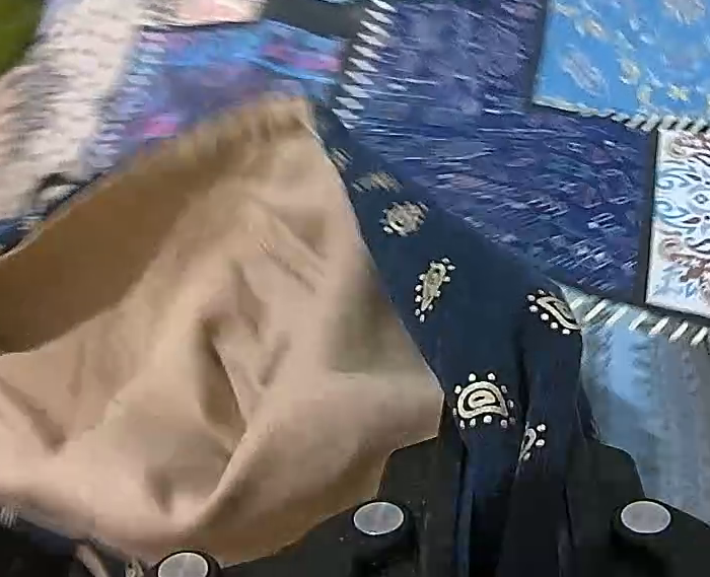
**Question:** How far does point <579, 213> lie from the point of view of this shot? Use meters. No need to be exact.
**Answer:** 0.30

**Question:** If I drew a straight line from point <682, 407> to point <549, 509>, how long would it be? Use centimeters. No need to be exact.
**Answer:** 14

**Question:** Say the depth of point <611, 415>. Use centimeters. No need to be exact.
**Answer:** 20

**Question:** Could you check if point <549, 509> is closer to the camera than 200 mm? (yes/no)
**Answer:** yes

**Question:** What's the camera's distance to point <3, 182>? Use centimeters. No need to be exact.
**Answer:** 49

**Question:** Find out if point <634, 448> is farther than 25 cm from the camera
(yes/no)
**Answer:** no

